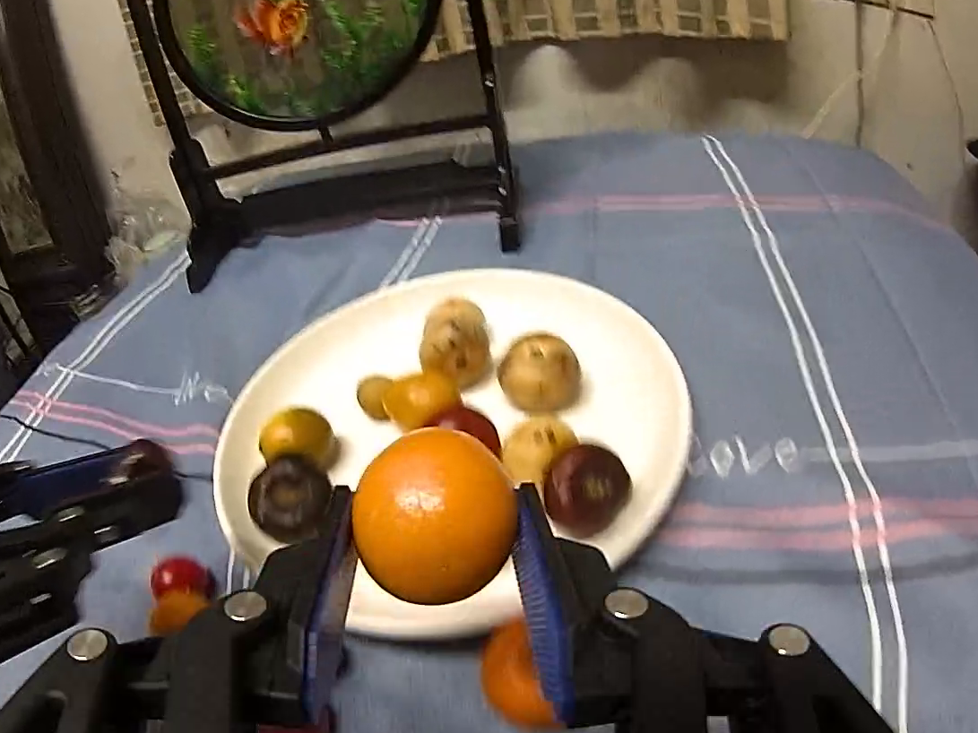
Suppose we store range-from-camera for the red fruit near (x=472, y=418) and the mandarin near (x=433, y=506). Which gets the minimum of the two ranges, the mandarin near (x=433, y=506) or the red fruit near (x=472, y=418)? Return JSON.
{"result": "the mandarin"}

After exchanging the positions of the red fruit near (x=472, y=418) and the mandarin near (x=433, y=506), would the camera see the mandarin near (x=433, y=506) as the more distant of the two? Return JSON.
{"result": "yes"}

